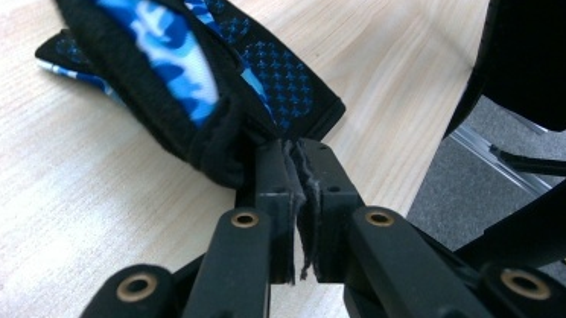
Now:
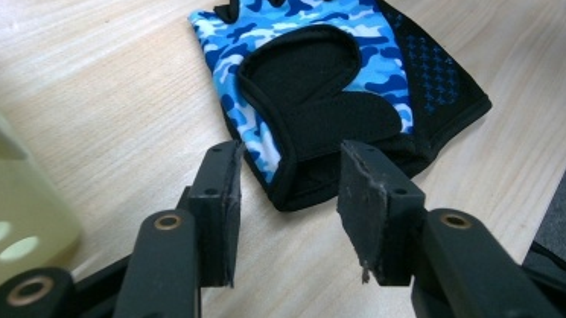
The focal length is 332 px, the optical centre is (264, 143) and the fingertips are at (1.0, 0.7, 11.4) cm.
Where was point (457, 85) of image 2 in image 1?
[310, 92]
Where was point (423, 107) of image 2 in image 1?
[279, 123]
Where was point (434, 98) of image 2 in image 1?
[288, 111]
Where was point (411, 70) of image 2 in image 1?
[263, 82]
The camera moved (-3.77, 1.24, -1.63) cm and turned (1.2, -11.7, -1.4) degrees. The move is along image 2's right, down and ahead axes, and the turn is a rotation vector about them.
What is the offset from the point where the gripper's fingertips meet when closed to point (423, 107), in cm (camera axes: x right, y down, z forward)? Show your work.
Same point in image 1: (279, 123)
Lens distortion: small
Corrected for the turn = (279, 123) rotated by (-1.2, 11.7, 1.4) degrees = (349, 131)
Shift in x = 349 - 423 = -74 px
Pixels from centre = 349 - 264 = 85 px
Depth = (focal length * move right - pixels from centre * move ahead) / shift = (332 * (-3.77) - 85 * (-1.63)) / (-74) = (-1251.64 - (-138.55)) / (-74) = -1113.09 / (-74) = 15.0 cm
Right of the camera = (x - centre x) * depth / focal length = (423 - 264) * 15.0 / 332 = 7.2 cm
Down from the camera = (y - centre y) * depth / focal length = (107 - 143) * 15.0 / 332 = -1.6 cm
Offset = (right, down, depth) - fingertips = (7.2, -1.6, 15.0) - (1.0, 0.7, 11.4) = (6.2, -2.3, 3.6) cm
If I closed now, would that point be between the fingertips? no
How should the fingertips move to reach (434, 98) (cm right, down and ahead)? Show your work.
Same point in image 1: (288, 111)
Lens distortion: small
Corrected for the turn = (288, 111) rotated by (-1.2, 11.7, 1.4) degrees = (359, 118)
Shift in x = 359 - 434 = -75 px
Pixels from centre = 359 - 264 = 95 px
Depth = (focal length * move right - pixels from centre * move ahead) / shift = (332 * (-3.77) - 95 * (-1.63)) / (-75) = (-1251.64 - (-154.85)) / (-75) = -1096.79 / (-75) = 14.6 cm
Right of the camera = (x - centre x) * depth / focal length = (434 - 264) * 14.6 / 332 = 7.5 cm
Down from the camera = (y - centre y) * depth / focal length = (98 - 143) * 14.6 / 332 = -2.0 cm
Offset = (right, down, depth) - fingertips = (7.5, -2.0, 14.6) - (1.0, 0.7, 11.4) = (6.5, -2.7, 3.2) cm
If I closed now, would that point be between the fingertips? no
